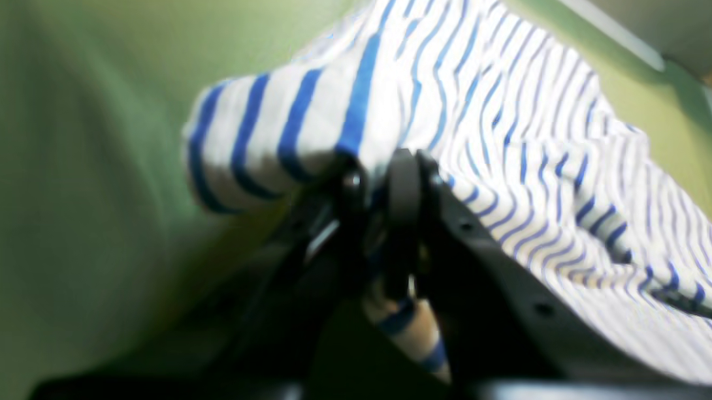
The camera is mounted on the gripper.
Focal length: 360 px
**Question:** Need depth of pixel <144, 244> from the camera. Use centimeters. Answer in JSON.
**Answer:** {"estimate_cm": 18.2}

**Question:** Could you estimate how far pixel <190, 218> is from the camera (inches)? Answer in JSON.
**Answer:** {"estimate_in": 7.6}

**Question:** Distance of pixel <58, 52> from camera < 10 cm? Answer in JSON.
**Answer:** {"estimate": false}

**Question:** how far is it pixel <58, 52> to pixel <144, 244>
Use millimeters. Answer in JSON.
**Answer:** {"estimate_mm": 125}

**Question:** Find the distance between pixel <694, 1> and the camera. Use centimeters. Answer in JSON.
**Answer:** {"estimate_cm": 49.6}

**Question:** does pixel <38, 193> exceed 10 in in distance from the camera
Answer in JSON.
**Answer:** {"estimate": false}

